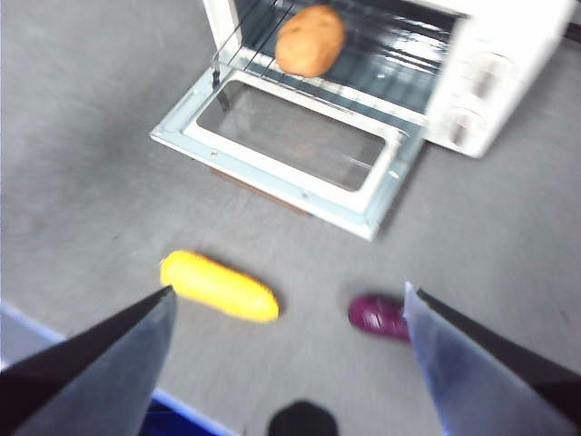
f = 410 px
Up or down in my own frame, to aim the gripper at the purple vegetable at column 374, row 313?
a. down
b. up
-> a
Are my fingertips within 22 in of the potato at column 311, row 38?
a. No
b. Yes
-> b
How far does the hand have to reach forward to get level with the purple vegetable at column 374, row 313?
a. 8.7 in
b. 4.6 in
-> a
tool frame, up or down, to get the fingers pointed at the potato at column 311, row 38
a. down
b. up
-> b
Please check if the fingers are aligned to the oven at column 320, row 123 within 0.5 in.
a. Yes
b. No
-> b
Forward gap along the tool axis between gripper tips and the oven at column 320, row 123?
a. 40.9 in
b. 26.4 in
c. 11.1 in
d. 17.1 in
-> d
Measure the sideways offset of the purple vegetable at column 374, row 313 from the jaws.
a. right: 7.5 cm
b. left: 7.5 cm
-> a
